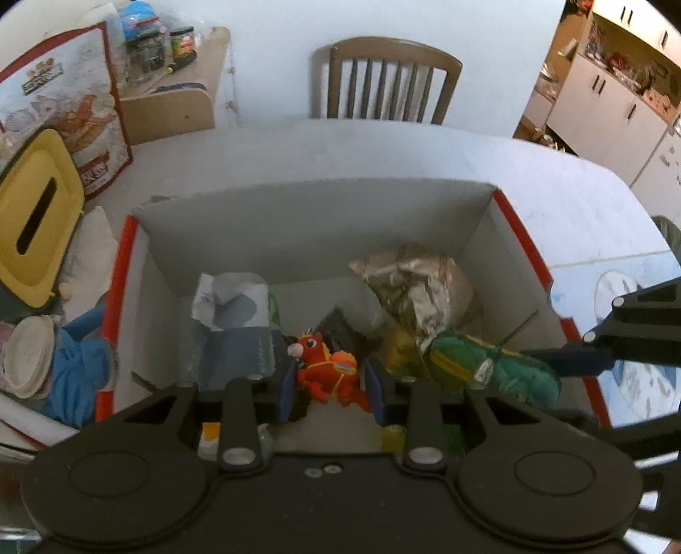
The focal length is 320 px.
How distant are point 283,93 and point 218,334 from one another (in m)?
0.905

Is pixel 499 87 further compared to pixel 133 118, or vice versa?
pixel 499 87

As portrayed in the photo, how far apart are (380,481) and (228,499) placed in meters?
0.029

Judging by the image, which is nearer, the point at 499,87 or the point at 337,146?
the point at 337,146

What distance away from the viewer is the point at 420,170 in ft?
1.266

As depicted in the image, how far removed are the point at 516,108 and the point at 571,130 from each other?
3.300 feet

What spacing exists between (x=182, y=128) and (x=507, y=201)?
429 millimetres

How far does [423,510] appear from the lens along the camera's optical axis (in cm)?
4.5

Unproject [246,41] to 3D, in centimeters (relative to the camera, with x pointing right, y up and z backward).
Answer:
(-24.8, 69.8, -64.1)

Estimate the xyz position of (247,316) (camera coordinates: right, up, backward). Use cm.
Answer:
(-5.4, -1.4, -18.8)

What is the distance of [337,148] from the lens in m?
0.392

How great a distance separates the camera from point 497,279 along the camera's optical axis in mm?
225

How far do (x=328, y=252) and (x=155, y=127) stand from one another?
0.351m

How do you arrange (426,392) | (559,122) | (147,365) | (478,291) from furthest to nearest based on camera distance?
1. (559,122)
2. (478,291)
3. (147,365)
4. (426,392)

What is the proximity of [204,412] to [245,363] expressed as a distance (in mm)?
86

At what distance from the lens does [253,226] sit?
207 millimetres

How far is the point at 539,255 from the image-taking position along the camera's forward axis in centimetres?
18.1

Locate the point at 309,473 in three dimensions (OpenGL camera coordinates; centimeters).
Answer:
(-0.5, -3.6, -5.7)

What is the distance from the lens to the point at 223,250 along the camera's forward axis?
0.717ft

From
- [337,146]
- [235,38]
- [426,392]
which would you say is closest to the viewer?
[426,392]

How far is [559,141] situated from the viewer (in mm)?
1567

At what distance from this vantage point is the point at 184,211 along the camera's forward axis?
7.11 inches

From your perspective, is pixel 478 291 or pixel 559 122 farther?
pixel 559 122
